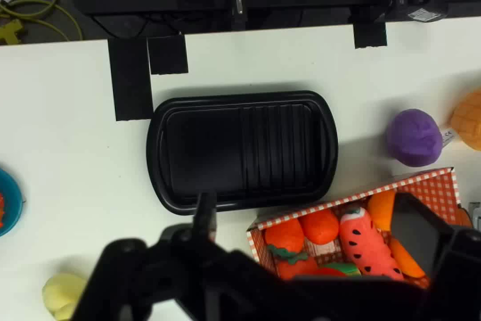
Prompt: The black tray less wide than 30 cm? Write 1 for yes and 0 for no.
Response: 1

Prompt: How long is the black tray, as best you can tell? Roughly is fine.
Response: roughly 26 cm

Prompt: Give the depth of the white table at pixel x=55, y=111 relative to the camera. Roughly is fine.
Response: roughly 43 cm

